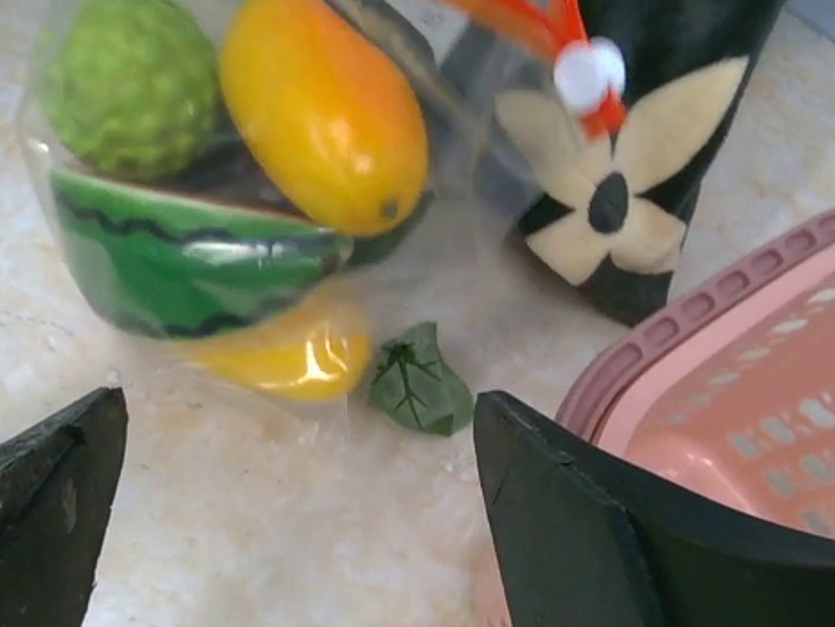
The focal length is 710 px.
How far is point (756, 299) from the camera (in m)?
0.196
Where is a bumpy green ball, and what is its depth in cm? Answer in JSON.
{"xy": [128, 94], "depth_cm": 26.8}
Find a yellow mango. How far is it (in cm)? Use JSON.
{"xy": [324, 109], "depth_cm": 25.1}
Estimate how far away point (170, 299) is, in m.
0.280
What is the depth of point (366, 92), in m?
0.256
